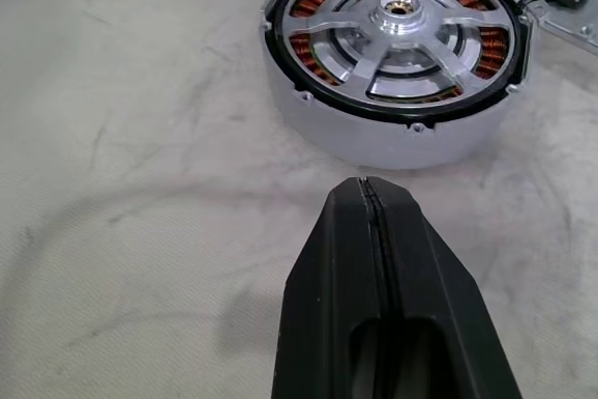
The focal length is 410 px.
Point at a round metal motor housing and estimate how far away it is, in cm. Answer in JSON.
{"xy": [396, 40], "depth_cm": 13.9}
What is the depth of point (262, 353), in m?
0.116
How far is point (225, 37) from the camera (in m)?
0.179
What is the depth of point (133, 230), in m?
0.135
